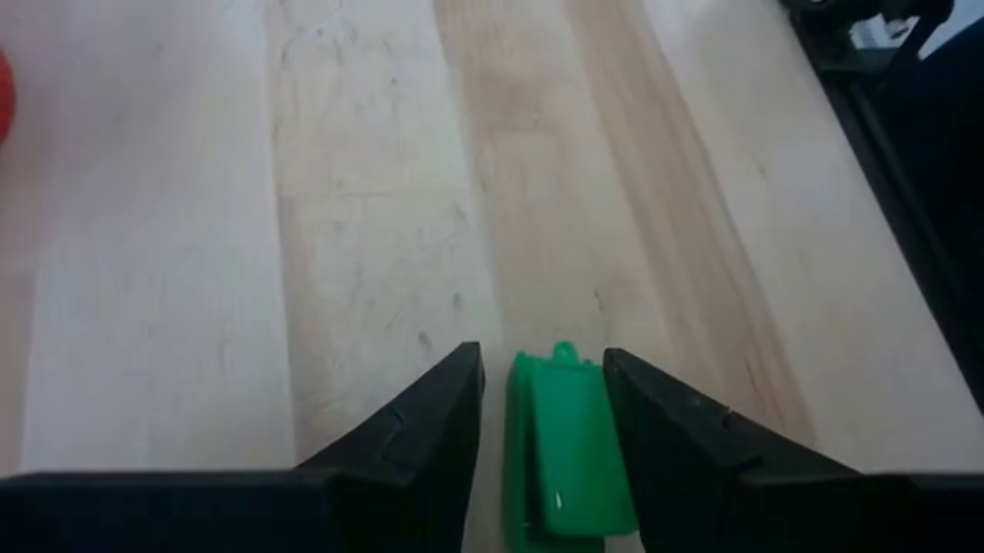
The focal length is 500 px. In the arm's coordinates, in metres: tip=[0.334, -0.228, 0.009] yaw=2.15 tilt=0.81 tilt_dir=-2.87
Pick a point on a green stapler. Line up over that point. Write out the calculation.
Green stapler: pixel (566, 450)
Where the gripper would land: (542, 368)
Offset right in the image ≈ -0.001 m
Offset up in the image ≈ -0.017 m
Image right, in the arm's axes = (cos(yaw), sin(yaw)) = (cos(2.15), sin(2.15)) = (-0.547, 0.837)
Image up, in the arm's axes = (-sin(yaw), cos(yaw)) = (-0.837, -0.547)
Move = offset right × image right + offset up × image up = -0.001 × (-0.547, 0.837) + (-0.017) × (-0.837, -0.547) = (0.015, 0.008) m
New position = tip + move = (0.334, -0.228) + (0.015, 0.008) = (0.349, -0.220) m
Distance to move = √(0.015² + 0.008²) = 0.017 m
Already lined up (within 0.02 m)? 0.017 < 0.02, so yes
